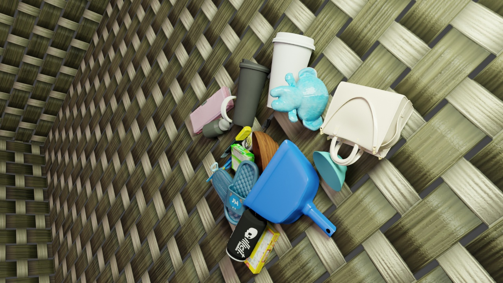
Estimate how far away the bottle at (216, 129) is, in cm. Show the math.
Edge pixels: (203, 134), (230, 122)
Actual size parallel to the image plane ≈ 11.1 cm
Size in the image = √((230 − 203)² + (134 − 122)²) = 30 px
Focal length ≈ 360 px
Distance from the camera = focal length × actual size / size in the image = 360 × 11.1 / 30 = 133.2 cm
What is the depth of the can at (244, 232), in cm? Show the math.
Edge pixels: (257, 214), (233, 259)
Actual size parallel to the image plane ≈ 15.5 cm
Size in the image = √((257 − 233)² + (259 − 214)²) = 51 px
Distance from the camera = focal length × actual size / size in the image = 360 × 15.5 / 51 = 109.4 cm
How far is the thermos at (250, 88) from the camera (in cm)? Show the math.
Edge pixels: (256, 63), (236, 125)
Actual size parallel to the image plane ≈ 22.1 cm
Size in the image = √((256 − 236)² + (125 − 63)²) = 65 px
Distance from the camera = focal length × actual size / size in the image = 360 × 22.1 / 65 = 122.4 cm
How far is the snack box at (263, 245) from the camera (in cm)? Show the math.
Edge pixels: (275, 229), (250, 270)
Actual size parallel to the image plane ≈ 15.1 cm
Size in the image = √((275 − 250)² + (270 − 229)²) = 48 px
Distance from the camera = focal length × actual size / size in the image = 360 × 15.1 / 48 = 113.2 cm
